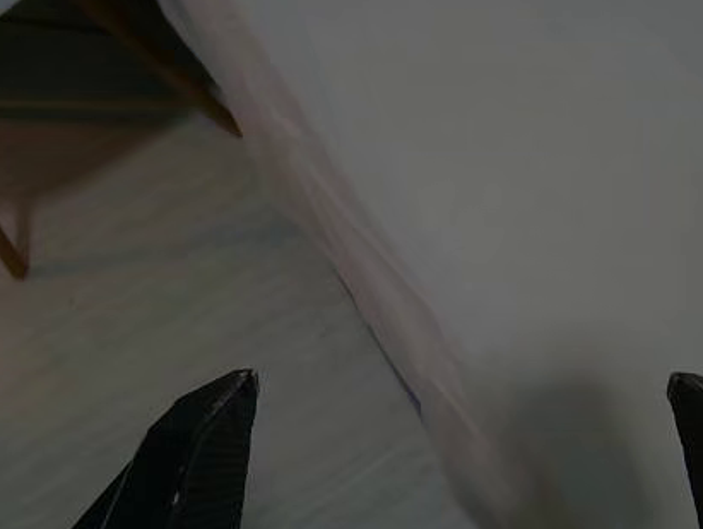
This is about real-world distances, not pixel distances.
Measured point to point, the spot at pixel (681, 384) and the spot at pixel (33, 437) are 875 mm apart.
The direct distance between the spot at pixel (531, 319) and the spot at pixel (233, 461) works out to 225 mm.
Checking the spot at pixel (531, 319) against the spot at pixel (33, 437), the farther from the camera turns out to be the spot at pixel (33, 437).
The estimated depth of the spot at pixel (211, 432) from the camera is 90 mm.
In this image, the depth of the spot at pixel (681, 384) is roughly 105 mm.
